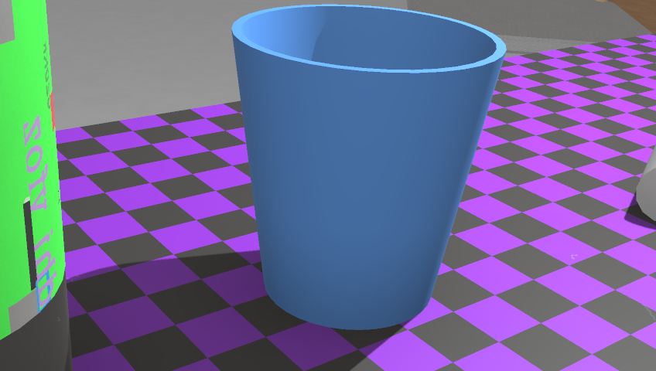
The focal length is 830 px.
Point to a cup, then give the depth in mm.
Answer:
(359, 151), 237 mm

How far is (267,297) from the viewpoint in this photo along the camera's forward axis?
0.288 meters

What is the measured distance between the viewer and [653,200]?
363 millimetres

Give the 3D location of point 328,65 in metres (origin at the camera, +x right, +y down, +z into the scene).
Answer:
(0.000, -0.033, 0.227)

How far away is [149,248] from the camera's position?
31.4 cm

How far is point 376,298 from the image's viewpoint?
267 mm

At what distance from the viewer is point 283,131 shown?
24.3cm

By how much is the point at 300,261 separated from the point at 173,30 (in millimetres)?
3015

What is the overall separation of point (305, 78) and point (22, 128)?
8.0 cm

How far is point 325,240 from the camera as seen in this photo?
0.839 feet

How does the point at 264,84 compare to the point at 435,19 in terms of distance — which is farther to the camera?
the point at 435,19

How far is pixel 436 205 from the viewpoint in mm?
257

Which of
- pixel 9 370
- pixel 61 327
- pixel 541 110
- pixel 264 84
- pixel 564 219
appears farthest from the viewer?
pixel 541 110

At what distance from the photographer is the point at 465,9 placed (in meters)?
1.582

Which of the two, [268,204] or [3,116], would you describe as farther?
[268,204]

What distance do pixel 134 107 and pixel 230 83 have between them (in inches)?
14.42

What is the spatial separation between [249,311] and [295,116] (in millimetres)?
77

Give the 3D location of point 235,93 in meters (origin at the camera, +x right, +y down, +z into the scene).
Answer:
(-0.278, -0.276, 2.500)
